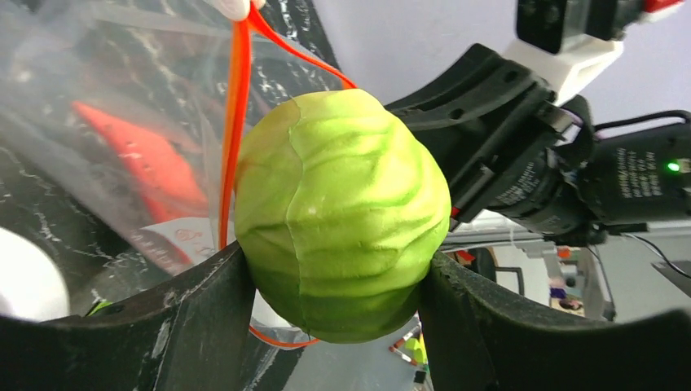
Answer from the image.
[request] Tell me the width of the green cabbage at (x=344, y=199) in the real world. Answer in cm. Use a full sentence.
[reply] For the green cabbage at (x=344, y=199), the width is 7.0 cm.
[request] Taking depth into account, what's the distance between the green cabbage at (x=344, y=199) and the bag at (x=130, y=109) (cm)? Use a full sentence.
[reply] The distance separating the green cabbage at (x=344, y=199) and the bag at (x=130, y=109) is roughly 34.4 cm.
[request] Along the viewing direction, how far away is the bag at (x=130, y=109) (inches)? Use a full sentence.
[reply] The camera sees the bag at (x=130, y=109) at a depth of 14.0 in.
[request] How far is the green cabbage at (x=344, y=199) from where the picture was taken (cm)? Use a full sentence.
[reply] Seen from the camera, the green cabbage at (x=344, y=199) lies at a depth of 10.0 cm.
